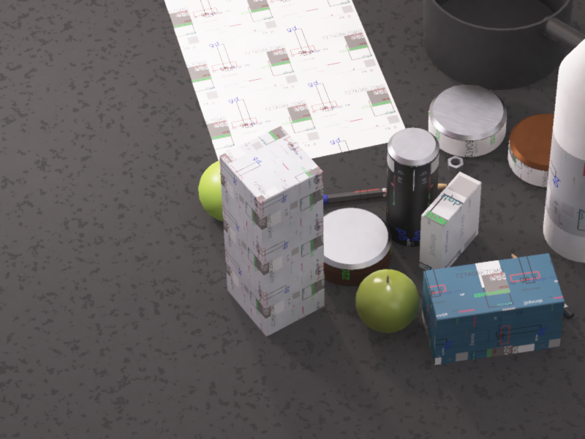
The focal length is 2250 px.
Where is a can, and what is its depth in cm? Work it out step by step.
Position in the image: (410, 182)
Edges: (387, 186), (437, 187)
Span in pixels = √((437 − 387)² + (187 − 186)²) = 50 px
Actual span ≈ 5.2 cm
Distance = focal length × actual span / span in pixels = 2250 × 5.2 / 50 = 234.0 cm
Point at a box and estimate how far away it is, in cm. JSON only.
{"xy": [273, 230], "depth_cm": 218.2}
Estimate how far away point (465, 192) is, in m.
2.311
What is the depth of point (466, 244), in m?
2.365
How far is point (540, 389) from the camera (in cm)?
224.5
